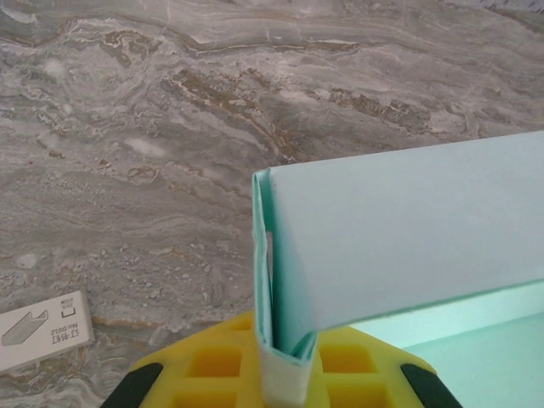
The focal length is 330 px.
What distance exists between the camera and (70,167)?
0.248 m

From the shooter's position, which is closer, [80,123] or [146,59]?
[80,123]

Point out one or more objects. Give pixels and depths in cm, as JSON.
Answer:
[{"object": "small white printed tag", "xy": [43, 328], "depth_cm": 18.5}]

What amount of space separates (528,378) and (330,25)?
0.405 meters

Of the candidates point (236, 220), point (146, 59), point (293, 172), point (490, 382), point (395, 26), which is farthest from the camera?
point (395, 26)

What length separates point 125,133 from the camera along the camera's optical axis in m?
0.272

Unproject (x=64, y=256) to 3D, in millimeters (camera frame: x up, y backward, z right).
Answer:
(-34, -219, -141)

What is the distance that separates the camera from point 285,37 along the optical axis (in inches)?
14.88

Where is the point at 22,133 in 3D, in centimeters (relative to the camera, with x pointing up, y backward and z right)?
(5.4, -25.1, -19.3)

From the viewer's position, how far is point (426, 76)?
0.409m

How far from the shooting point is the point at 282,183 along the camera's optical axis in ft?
0.223

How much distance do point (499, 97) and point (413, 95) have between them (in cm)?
13.7

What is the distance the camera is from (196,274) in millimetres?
235

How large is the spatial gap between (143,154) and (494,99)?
1.402ft

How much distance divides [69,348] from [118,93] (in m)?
0.206

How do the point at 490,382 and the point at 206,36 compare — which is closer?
the point at 490,382

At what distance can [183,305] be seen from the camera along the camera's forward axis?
22.3cm

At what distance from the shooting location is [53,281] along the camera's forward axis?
8.30 inches
